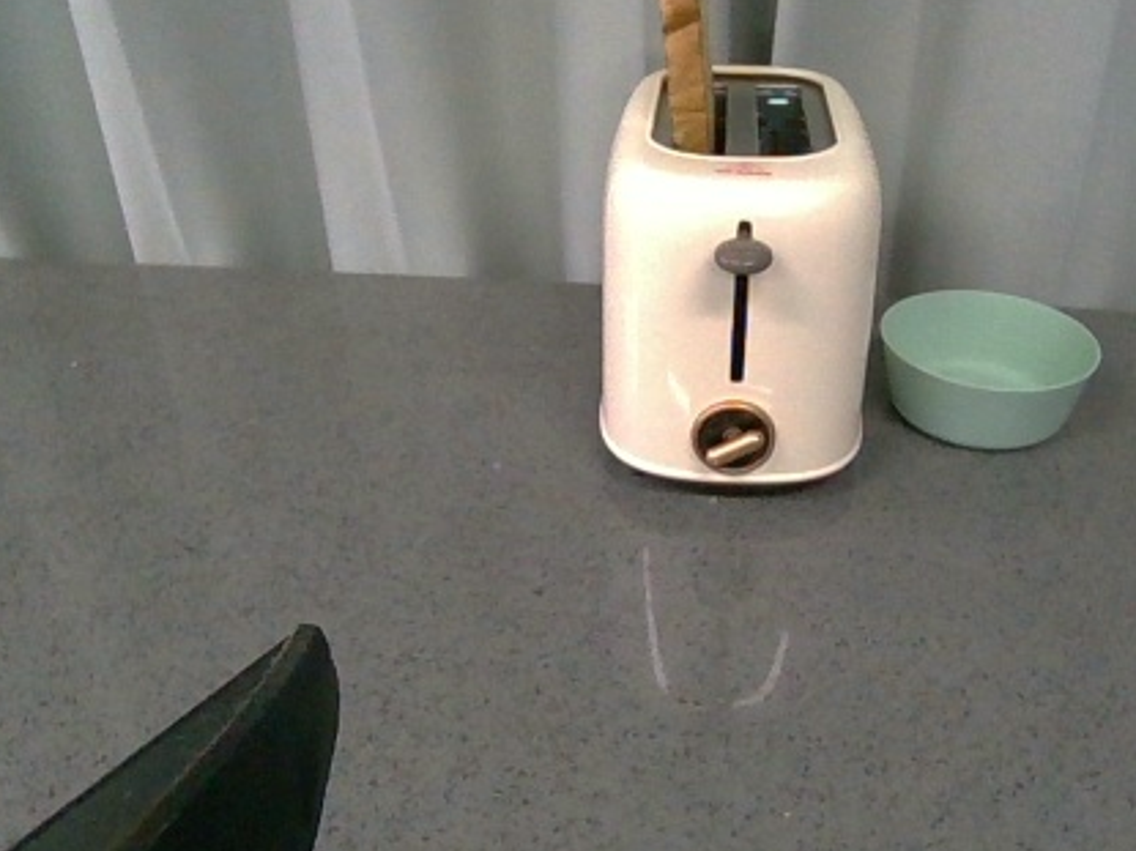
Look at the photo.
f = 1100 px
Would the toaster go between two walls 0.26 meters apart? Write 1 for yes and 0 for no.
1
